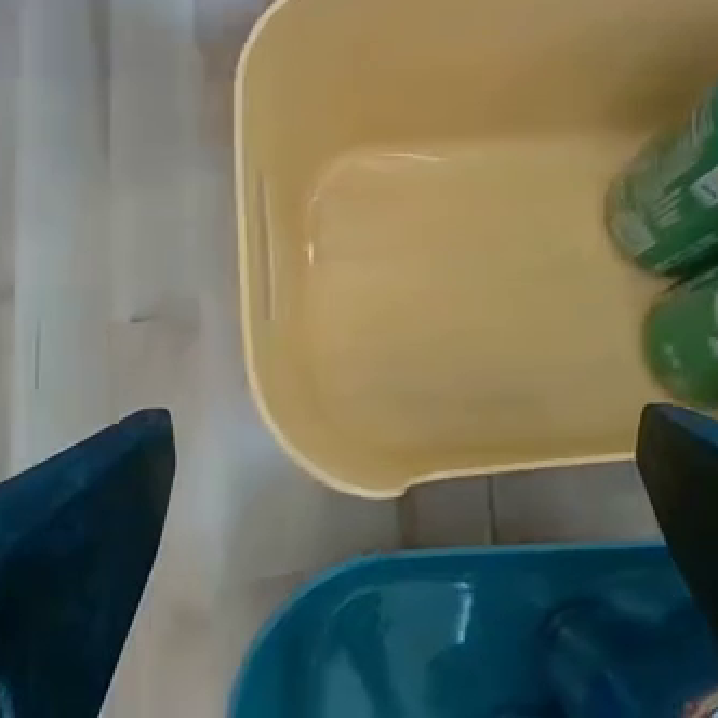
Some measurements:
Prompt: Left or right of the claw is the yellow bin located at x=316, y=221? Format: JSON
Response: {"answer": "left"}

Prompt: What is the vertical displacement of the teal bin located at x=405, y=643 from the gripper axis in the gripper's own frame? (Unit: centimetres) Format: JSON Use signs: + is down.
Response: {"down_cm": 18.8}

Prompt: Robot self-check: advance 30 cm in gripper direction; still short of the yellow bin located at x=316, y=221? Format: JSON
Response: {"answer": false}

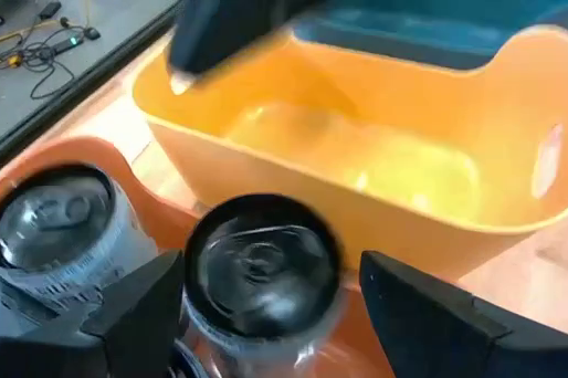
Prompt: Left or right of the claw is the printed label located at x=107, y=265? Format: JSON
Response: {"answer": "left"}

Prompt: What is the vertical displacement of the printed label located at x=107, y=265 from the gripper axis in the gripper's own frame? (Unit: centimetres) Format: JSON Positive means down.
Response: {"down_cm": 1.7}

Prompt: Robot self-check: advance 6.7 cm in gripper direction; still short of the printed label located at x=107, y=265? Format: JSON
Response: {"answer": false}

